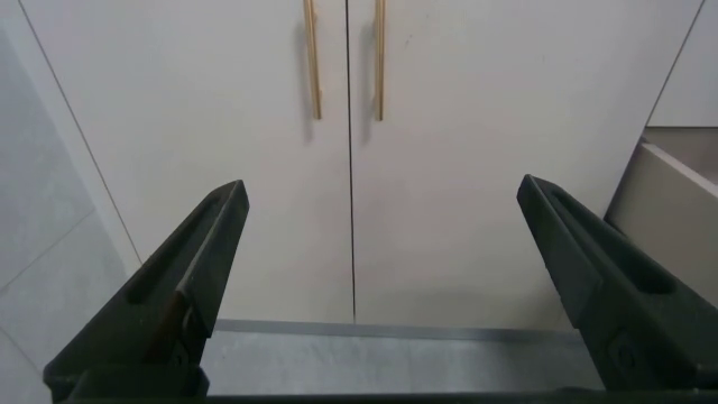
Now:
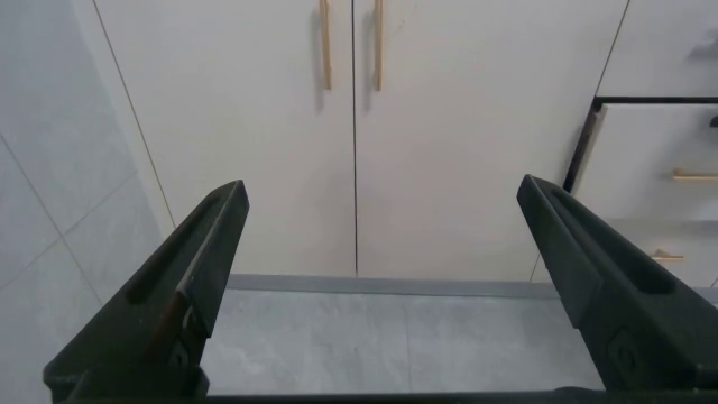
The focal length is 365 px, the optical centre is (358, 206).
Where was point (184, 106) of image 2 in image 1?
[145, 135]
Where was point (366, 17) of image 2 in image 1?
[364, 30]
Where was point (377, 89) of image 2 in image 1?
[378, 118]
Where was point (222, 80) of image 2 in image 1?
[189, 105]
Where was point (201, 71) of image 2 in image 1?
[162, 94]
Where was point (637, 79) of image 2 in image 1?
[700, 105]
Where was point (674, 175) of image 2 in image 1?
out of view
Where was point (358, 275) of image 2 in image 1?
[356, 321]
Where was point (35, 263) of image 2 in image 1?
out of view
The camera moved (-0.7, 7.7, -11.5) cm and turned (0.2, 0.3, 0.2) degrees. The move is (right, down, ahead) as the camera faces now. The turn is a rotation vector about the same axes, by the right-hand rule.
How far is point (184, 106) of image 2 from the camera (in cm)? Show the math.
Match in image 1: (145, 135)
Lens distortion: small
Corrected for the turn = (145, 135) rotated by (-0.2, -0.3, -0.2) degrees = (142, 137)
Shift in x = 142 - 184 = -42 px
Pixels from centre = 142 - 358 = -216 px
Depth = (focal length * move right - pixels from centre * move ahead) / shift = (365 * (-0.7) - (-216) * (-11.5)) / (-42) = (-255.5 - 2484) / (-42) = -2739.5 / (-42) = 65.2 cm
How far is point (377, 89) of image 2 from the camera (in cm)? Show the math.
Match in image 1: (378, 118)
Lens distortion: small
Corrected for the turn = (378, 118) rotated by (-0.2, -0.3, -0.2) degrees = (376, 119)
Shift in y = 119 - 89 = 30 px
Pixels from centre = 119 - 206 = -87 px
Depth = (focal length * move down - pixels from centre * move ahead) / shift = (365 * 7.7 - (-87) * (-11.5)) / 30 = (2810.5 - 1000.5) / 30 = 1810 / 30 = 60.3 cm
